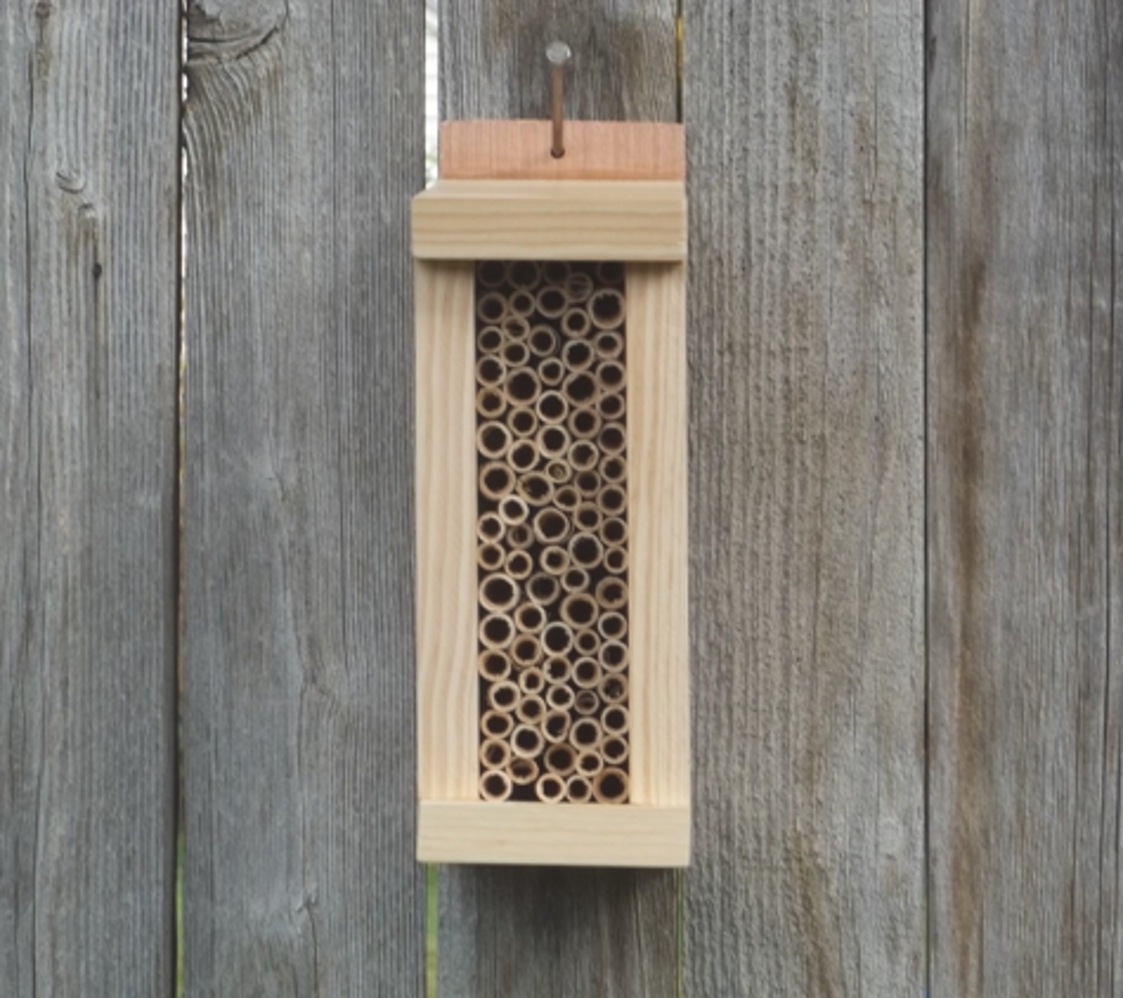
what is distance of the light wood trim located at x=660, y=535 to the camera
[inches]
=> roughly 39.6 inches
Calculate the distance from the wooden frame located at x=457, y=521 to the bundle of bamboo tube located at x=552, y=530. [inches]
=> roughly 1.8 inches
At what distance from the camera does the wooden frame located at x=457, y=521 appear, in inches?
=> roughly 39.6 inches
Depth of the wooden bee house located at x=556, y=497 from the viewer, in inches?
=> roughly 40.1 inches
Checking: how far is the bundle of bamboo tube located at x=552, y=530 from my camera right now, in inches?
=> roughly 40.2 inches
How much distance separates the camera from the bottom ledge board located at x=554, y=833, in inches?
=> roughly 39.2 inches
Is distance camera to point x=209, y=478 smaller than 20 inches?
=> no
Quick check: how far is the bottom ledge board located at x=554, y=833 from point x=192, y=39, in inches?
=> roughly 18.0 inches
